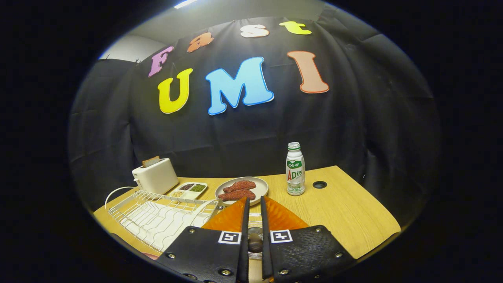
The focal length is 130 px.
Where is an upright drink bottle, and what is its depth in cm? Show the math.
Pixel: (294, 169)
Opposite edges: (285, 169), (305, 169)
Span in the image = 305 - 285 = 20 px
True span: about 5.9 cm
Distance from the camera = focal length * true span / span in the image = 130 * 5.9 / 20 = 38.4 cm
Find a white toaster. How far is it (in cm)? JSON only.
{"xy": [156, 176], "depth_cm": 43.0}
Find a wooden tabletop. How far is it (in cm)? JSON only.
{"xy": [346, 212], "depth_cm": 22.8}
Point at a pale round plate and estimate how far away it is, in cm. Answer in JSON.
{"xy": [259, 188], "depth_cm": 45.9}
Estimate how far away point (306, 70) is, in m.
0.492
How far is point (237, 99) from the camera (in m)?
0.566
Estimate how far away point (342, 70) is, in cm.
45.7
